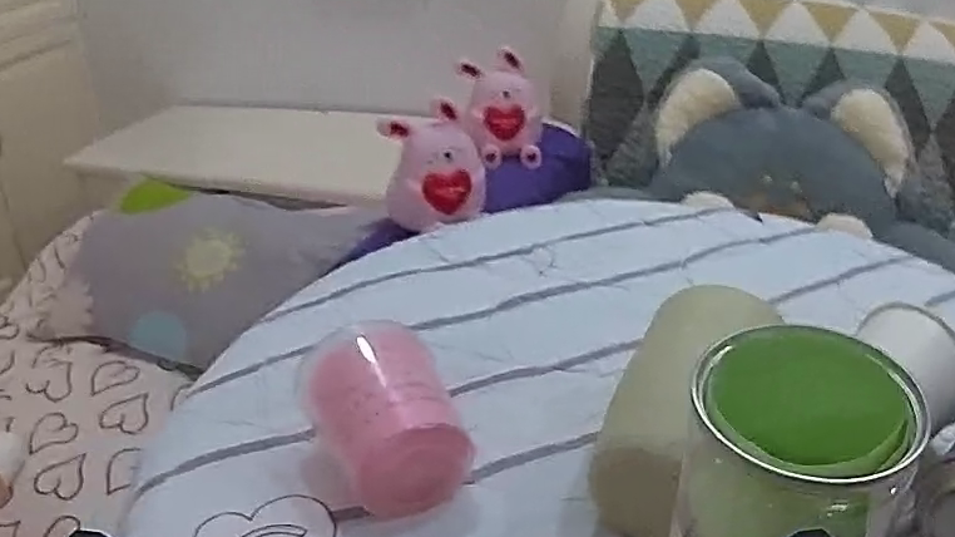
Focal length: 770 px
(1) the pink cup located at (374, 392), width
(Unit: inches) Return JSON.
Solution: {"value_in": 2.2}
(2) Give me the longest visible dimension of the pink cup located at (374, 392). (Unit: inches) Return JSON.
Solution: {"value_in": 3.4}
(3) The pink cup located at (374, 392) and the cushion located at (652, 24): which one is nearer to the camera? Return JSON.
Solution: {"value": "pink cup"}
